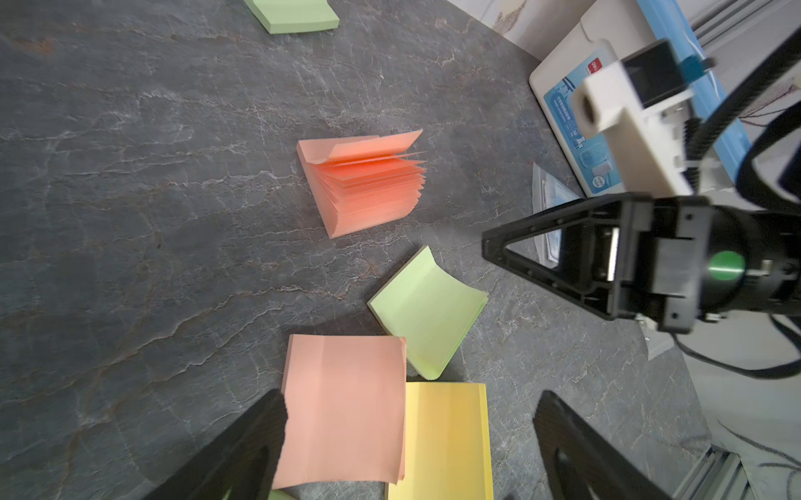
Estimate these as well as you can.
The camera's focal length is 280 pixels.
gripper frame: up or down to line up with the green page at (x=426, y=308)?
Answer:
down
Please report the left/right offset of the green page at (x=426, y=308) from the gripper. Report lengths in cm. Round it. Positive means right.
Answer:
2
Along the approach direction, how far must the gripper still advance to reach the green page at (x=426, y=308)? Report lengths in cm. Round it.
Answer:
13
